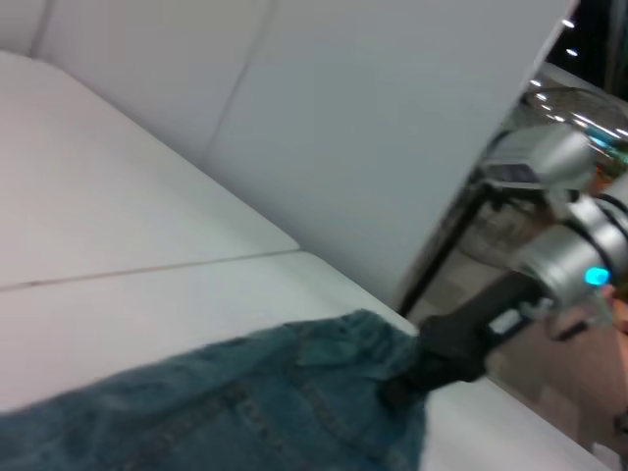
What is the direct line distance between the denim near (245, 413) and the white wall panel near (372, 118)?
A. 337 mm
B. 819 mm
C. 525 mm
-> C
What is the direct line distance between the spot at (223, 250) and the spot at (261, 440)?
A. 326 mm
B. 484 mm
-> A
What is the direct line distance between the spot at (222, 301) and the spot at (622, 45)?
A. 3236 mm
B. 6592 mm
-> B
What is the direct line distance between the spot at (401, 82) and the spot at (457, 68)?
A. 75 mm
B. 45 mm
-> A
What's the distance to the denim near (245, 413) from the camera position?
A. 148 mm
B. 252 mm
C. 427 mm
-> C
Tell me the distance between the camera and the white wall panel near (372, 118).
A. 536 mm
B. 841 mm
-> B
